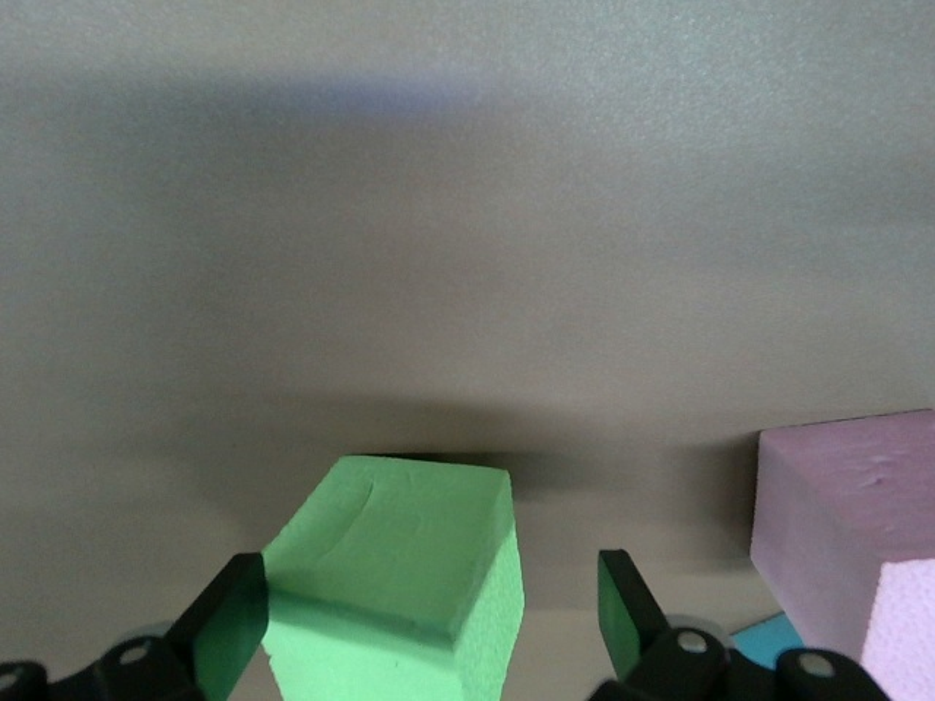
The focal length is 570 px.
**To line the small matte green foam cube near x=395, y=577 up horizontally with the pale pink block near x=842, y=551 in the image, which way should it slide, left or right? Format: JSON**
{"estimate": "right"}

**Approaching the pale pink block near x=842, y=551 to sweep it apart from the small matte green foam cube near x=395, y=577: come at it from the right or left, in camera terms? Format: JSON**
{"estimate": "left"}

